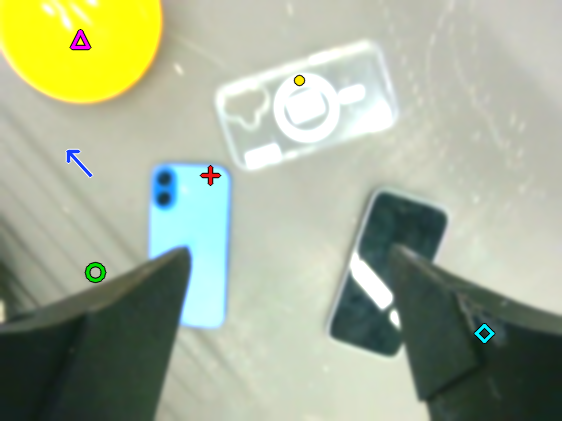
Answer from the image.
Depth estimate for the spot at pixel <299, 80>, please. About 30.8 cm.
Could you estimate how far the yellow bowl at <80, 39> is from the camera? About 29.1 cm.
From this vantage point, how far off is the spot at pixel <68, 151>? About 31.8 cm.
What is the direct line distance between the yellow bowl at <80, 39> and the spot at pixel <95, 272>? About 20.8 cm.
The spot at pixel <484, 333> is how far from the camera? About 7.5 cm.
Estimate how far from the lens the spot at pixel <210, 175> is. About 30.9 cm.
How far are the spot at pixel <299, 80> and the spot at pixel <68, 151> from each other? About 22.5 cm.
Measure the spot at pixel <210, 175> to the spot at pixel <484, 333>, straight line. About 26.5 cm.
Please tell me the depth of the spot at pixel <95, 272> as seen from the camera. About 32.3 cm.
